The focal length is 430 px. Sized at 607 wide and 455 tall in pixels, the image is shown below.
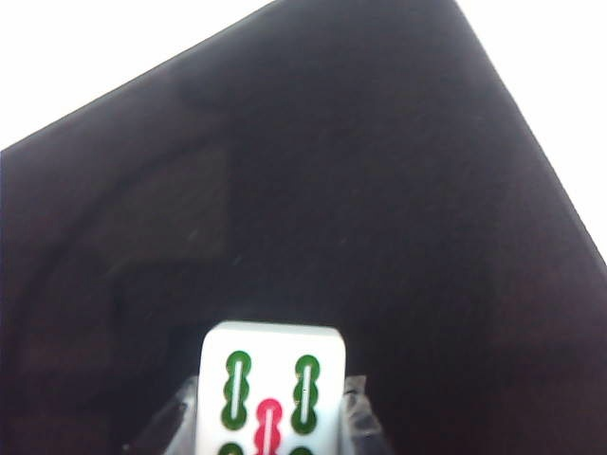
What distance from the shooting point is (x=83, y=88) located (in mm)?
122

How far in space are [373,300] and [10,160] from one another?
0.354 feet

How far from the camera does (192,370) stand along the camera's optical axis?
0.401 feet

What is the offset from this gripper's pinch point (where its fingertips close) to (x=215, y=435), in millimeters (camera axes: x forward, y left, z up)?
(0, 12, -8)

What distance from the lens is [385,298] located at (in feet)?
0.42

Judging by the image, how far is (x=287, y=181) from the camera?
12.5 cm

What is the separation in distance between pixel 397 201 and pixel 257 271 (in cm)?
4.6

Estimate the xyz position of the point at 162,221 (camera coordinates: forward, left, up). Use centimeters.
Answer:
(12.1, 4.2, 0.2)

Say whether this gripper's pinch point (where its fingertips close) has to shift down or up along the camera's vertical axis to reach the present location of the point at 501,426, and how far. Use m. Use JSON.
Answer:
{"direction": "down", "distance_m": 0.022}

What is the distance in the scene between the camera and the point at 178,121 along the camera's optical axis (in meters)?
0.12

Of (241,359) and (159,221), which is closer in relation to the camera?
(241,359)

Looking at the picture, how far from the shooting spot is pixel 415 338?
0.13 meters

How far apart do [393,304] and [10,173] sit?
113 millimetres

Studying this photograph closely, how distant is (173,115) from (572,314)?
0.438 ft

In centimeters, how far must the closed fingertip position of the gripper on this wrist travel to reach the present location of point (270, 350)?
1.1

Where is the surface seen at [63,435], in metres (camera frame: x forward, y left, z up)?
(0.119, 0.069, -0.057)

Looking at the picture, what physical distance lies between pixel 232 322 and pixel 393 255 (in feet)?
0.17

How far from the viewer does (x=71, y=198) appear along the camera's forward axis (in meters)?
0.12

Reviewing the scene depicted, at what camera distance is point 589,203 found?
13.7 cm

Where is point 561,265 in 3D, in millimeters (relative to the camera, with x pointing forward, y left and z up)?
(133, -77, -11)

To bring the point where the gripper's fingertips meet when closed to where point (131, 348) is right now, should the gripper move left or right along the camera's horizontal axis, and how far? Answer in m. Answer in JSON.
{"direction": "left", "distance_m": 0.041}

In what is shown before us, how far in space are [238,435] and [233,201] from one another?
6.1 cm

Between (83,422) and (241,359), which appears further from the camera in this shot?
(83,422)

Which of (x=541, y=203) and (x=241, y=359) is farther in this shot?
(x=541, y=203)

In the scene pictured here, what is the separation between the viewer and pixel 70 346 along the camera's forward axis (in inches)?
4.69
